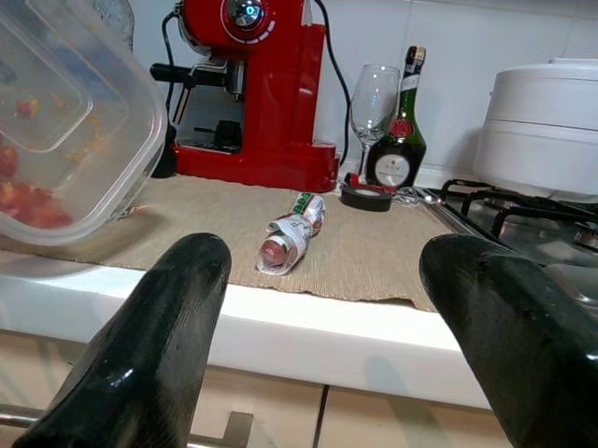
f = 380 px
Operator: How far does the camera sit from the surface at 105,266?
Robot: 246 millimetres
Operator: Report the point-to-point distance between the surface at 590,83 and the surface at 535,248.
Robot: 251 millimetres
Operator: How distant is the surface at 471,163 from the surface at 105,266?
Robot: 684 millimetres
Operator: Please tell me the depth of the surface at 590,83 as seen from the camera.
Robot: 470 millimetres
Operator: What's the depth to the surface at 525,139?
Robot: 517 millimetres
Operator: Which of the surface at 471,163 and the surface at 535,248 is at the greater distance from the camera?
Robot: the surface at 471,163
